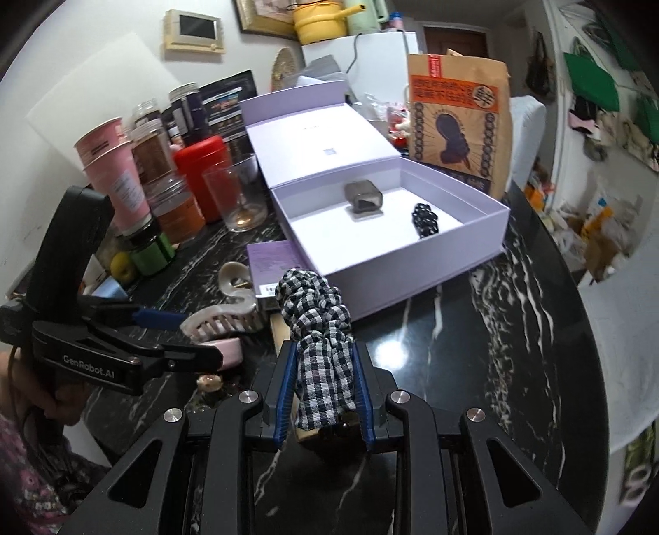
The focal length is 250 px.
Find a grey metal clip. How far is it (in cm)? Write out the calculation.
Pixel: (365, 198)
Edge pixels: (347, 201), (381, 192)
Size in the image = √((381 − 347)² + (201 − 192)²) = 35 px
Actual size ≈ 4.8 cm
Distance from the camera = focal length × actual size ÷ size in the image = 250 × 4.8 ÷ 35 = 34.3 cm
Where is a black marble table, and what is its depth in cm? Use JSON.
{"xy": [474, 350], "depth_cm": 17.3}
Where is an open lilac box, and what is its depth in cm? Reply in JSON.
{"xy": [416, 255], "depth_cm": 19.9}
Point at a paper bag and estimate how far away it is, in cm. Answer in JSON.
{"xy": [457, 124], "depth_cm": 27.6}
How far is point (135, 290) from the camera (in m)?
0.327
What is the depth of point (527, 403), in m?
0.126
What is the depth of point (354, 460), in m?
0.133
